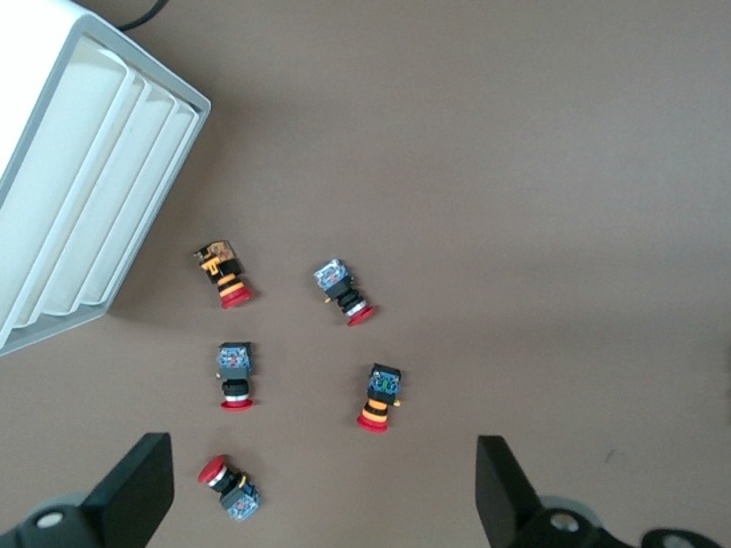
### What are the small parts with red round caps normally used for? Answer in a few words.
Pressing to switch a circuit

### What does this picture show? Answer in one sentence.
Five small parts with red round caps, which look like push buttons, lie on a plain greyish-brown surface near a white ribbed box, with two black gripper fingers at the bottom edge.

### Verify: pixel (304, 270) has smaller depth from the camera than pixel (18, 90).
no

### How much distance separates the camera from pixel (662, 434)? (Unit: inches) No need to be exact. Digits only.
26

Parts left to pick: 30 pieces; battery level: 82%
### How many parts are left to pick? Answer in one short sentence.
There are 30 pieces left to pick.

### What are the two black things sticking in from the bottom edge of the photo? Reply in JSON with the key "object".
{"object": "gripper fingers"}

